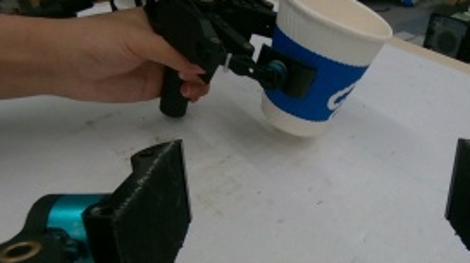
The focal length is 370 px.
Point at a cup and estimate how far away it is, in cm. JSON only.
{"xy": [331, 33], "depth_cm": 23.6}
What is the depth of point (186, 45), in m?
0.247
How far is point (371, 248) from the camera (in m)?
0.235
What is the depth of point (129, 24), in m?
0.258
